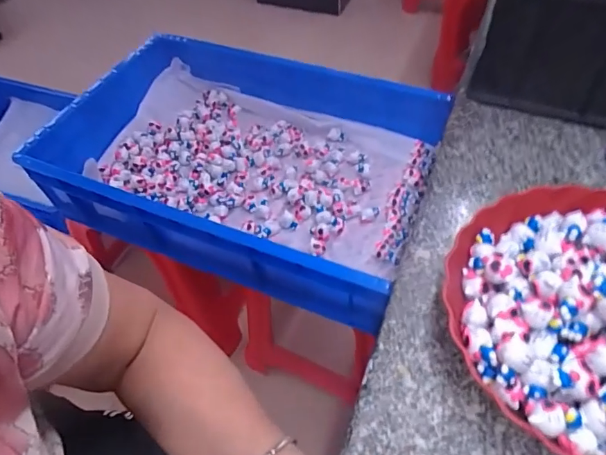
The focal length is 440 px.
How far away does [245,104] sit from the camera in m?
0.914

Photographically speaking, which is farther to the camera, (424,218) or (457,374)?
(424,218)

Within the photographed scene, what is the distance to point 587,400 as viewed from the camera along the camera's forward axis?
0.970ft

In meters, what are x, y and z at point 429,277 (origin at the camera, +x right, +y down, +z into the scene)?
(0.119, 0.047, 0.415)

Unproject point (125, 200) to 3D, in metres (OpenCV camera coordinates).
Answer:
(-0.257, -0.040, 0.647)

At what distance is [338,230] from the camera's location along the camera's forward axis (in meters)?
0.701

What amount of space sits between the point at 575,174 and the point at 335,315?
358 millimetres

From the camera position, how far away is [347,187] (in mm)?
762

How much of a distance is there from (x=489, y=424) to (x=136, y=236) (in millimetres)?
597

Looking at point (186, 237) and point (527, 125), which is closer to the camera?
point (527, 125)

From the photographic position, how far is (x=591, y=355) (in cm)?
29.8

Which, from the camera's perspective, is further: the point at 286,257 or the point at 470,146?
the point at 286,257

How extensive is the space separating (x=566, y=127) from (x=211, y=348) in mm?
474

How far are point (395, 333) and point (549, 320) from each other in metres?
0.119

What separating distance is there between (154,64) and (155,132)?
17.8 centimetres

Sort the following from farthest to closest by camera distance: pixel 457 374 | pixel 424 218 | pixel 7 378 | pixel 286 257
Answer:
pixel 286 257
pixel 424 218
pixel 457 374
pixel 7 378

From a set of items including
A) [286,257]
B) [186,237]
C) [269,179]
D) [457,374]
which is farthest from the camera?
[269,179]

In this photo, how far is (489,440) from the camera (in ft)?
1.065

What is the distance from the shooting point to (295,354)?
98.7 centimetres

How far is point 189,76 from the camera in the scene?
966 mm

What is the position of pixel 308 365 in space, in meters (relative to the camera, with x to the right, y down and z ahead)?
(0.012, 0.303, 0.972)

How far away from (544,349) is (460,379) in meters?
0.068

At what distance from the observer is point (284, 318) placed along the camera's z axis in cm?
100.2
